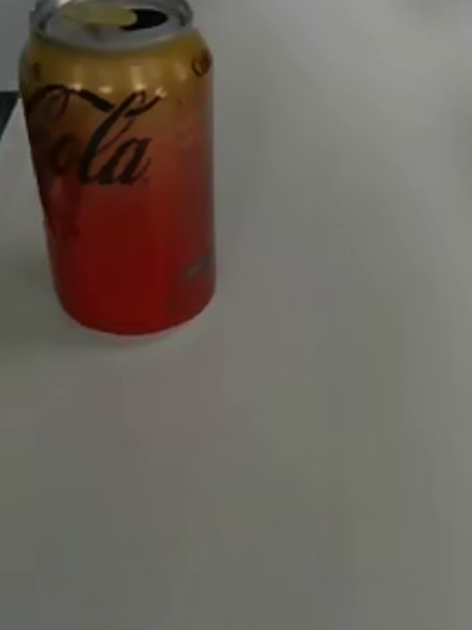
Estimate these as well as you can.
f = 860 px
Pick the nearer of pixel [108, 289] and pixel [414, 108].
Of pixel [108, 289] and pixel [414, 108], the one in front from the camera's view is pixel [108, 289].
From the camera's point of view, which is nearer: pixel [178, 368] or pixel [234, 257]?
For pixel [178, 368] versus pixel [234, 257], closer to the camera is pixel [178, 368].
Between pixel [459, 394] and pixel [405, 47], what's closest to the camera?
Comparing pixel [459, 394] and pixel [405, 47], the smaller distance from the camera belongs to pixel [459, 394].
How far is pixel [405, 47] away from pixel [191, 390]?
The Euclidean distance from pixel [405, 47] to pixel [191, 390] measures 335 millimetres.
